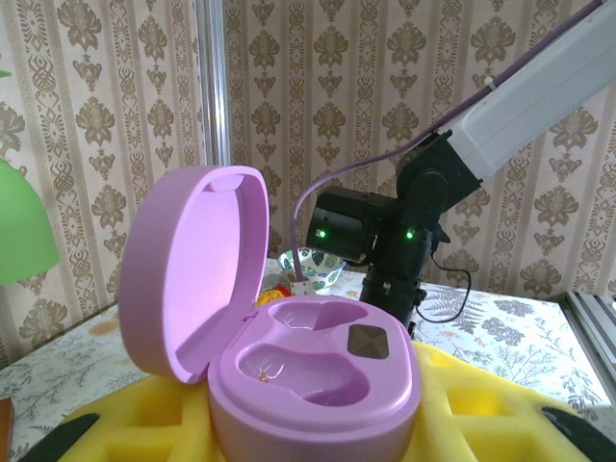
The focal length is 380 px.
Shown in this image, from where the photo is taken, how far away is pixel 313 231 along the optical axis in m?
0.38

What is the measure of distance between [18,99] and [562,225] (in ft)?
2.79

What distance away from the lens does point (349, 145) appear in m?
0.75

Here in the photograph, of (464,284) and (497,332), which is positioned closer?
(497,332)

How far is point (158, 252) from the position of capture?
67 mm

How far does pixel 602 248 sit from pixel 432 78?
42.0cm

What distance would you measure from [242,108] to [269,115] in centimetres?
6.6

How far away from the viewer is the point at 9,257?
0.31 metres

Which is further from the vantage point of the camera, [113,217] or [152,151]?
[152,151]

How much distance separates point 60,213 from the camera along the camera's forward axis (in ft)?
1.76

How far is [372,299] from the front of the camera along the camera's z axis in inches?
14.88

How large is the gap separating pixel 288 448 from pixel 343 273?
0.70 m

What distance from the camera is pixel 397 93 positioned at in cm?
69.3

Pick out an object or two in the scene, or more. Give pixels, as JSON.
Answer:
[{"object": "lid", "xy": [193, 270]}]

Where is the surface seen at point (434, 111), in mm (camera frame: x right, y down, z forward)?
(224, -219, 679)

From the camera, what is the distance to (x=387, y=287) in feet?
1.22

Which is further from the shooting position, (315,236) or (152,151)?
(152,151)

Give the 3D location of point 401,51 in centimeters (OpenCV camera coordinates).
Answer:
(16.3, -32.4, 67.0)
